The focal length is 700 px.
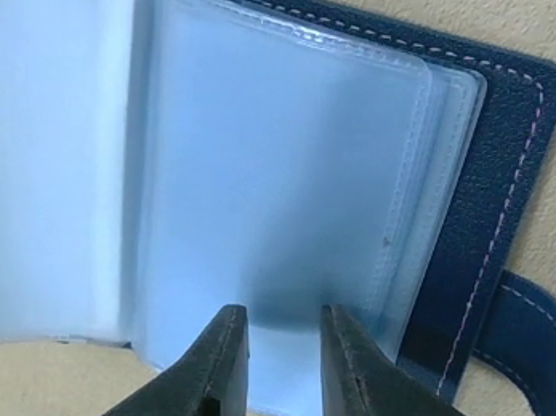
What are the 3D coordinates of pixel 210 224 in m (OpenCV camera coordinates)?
(-0.014, 0.004, 0.151)

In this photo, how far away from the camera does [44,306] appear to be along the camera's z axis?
0.178m

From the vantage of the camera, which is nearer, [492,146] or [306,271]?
[492,146]

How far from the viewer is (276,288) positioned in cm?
15.0

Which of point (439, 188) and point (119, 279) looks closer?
point (439, 188)

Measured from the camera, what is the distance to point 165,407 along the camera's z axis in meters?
0.088

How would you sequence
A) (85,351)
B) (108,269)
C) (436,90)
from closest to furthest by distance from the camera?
(436,90)
(108,269)
(85,351)

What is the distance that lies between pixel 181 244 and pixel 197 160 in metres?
0.021

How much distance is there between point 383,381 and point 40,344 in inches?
6.01

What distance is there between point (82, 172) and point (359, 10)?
0.246 ft

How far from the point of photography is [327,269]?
14.3 cm

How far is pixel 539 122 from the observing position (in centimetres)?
11.8

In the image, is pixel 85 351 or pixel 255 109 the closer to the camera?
pixel 255 109

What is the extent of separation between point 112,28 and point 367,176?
0.062 m

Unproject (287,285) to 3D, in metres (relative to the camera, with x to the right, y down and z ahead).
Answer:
(0.002, 0.017, 0.149)

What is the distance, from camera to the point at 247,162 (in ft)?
0.465

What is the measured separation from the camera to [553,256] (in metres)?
0.129

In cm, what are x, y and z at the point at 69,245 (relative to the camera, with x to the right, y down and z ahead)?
(-5.1, 0.9, 17.3)

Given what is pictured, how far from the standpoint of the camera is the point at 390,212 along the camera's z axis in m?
0.133

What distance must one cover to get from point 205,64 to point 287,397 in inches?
3.09

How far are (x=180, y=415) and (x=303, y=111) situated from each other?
0.067 meters

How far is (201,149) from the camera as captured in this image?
14.5cm

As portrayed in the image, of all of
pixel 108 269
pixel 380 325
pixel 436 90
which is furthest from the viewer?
pixel 108 269
